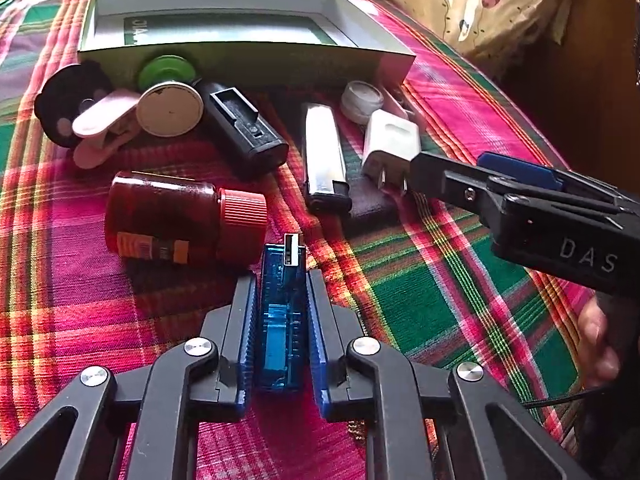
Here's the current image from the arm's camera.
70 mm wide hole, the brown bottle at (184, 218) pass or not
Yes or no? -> Yes.
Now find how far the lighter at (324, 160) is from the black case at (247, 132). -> 42 mm.
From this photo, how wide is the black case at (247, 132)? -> 26 mm.
